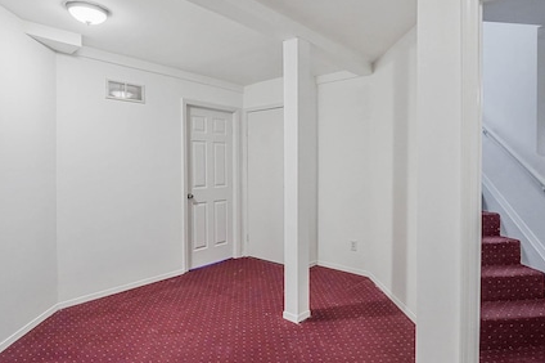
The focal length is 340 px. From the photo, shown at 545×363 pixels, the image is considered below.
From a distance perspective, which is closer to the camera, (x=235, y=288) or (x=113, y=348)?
(x=113, y=348)

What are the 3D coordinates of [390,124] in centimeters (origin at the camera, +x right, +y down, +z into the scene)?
(115, -56, 316)

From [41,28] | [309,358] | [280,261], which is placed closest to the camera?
[309,358]

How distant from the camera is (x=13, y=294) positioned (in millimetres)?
2647

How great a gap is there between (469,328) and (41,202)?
10.3ft

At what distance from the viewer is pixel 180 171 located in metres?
4.01

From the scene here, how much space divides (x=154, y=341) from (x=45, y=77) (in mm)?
2270

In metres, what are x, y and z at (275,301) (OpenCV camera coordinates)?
(0.05, 1.08, 3.17)

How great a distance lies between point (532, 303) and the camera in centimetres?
244

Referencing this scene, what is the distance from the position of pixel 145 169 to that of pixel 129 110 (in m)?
0.63

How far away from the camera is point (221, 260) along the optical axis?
460 cm

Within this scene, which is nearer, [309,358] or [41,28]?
[309,358]

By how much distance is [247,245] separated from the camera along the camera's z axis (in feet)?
15.8

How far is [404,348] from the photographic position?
2.28 metres

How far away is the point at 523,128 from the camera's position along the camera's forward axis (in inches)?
112

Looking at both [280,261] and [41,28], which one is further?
[280,261]

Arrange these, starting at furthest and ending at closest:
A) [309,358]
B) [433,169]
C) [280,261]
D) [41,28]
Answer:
[280,261]
[41,28]
[309,358]
[433,169]

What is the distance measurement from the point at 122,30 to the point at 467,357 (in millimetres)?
3145

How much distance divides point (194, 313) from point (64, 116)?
206 centimetres

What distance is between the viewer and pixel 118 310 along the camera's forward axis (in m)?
3.12

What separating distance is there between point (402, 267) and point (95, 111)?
10.3 ft

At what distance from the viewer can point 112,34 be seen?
288 centimetres

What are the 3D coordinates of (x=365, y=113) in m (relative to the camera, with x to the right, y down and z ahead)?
(1.05, -0.76, 3.66)
